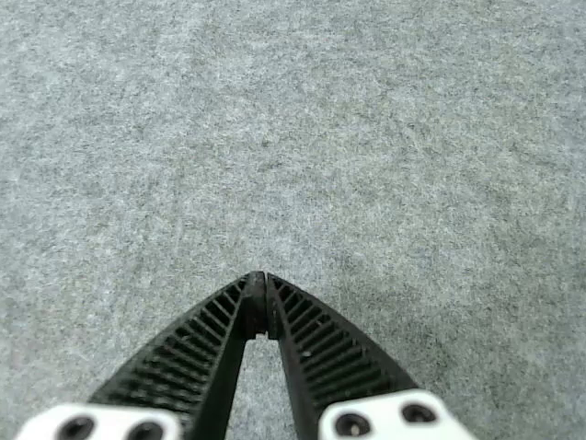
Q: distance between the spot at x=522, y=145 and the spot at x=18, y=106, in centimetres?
Close to 26.2 cm.
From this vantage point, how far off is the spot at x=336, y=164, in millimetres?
I'd estimate 200 mm.
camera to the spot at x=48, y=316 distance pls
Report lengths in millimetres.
About 179 mm.
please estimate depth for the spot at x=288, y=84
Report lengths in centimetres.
Looks like 22.3 cm.
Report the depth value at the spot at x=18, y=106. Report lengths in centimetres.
Around 23.0 cm.
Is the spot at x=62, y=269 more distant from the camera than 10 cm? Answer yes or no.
Yes
